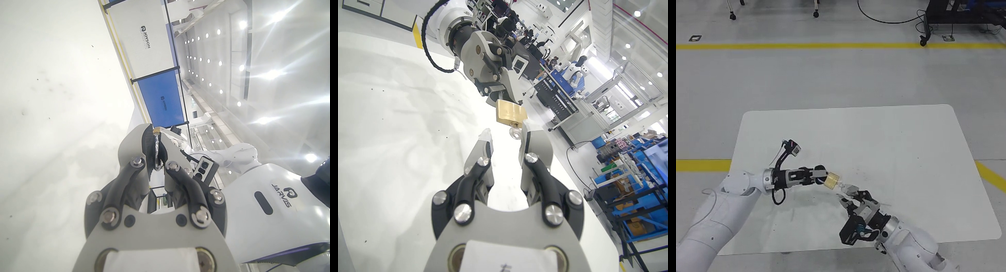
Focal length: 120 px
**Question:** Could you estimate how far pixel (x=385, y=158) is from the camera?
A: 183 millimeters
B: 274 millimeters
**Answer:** A: 183 millimeters

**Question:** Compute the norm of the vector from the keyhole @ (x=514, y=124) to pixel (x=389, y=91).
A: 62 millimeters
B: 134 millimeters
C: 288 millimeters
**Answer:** C: 288 millimeters

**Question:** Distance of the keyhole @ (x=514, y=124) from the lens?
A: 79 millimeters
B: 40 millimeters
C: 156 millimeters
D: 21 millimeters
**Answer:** C: 156 millimeters

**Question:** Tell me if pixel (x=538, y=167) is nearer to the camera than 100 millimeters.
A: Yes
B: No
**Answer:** A: Yes

